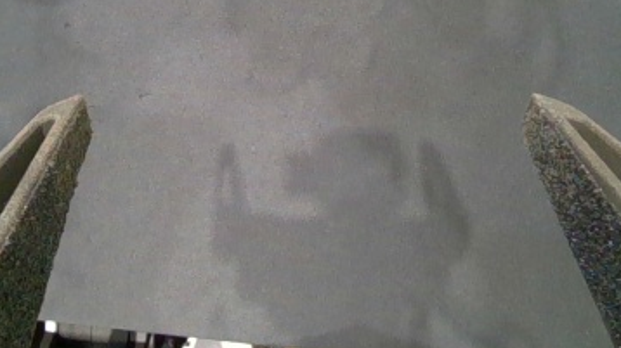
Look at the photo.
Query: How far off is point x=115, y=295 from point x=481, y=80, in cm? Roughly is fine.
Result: 23 cm.
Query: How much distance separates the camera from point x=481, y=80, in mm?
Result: 295 mm.
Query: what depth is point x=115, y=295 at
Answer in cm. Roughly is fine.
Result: 31 cm.
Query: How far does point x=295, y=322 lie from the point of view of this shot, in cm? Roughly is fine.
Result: 31 cm.
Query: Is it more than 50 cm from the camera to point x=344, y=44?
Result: Nope.
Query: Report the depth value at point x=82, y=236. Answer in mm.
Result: 305 mm.
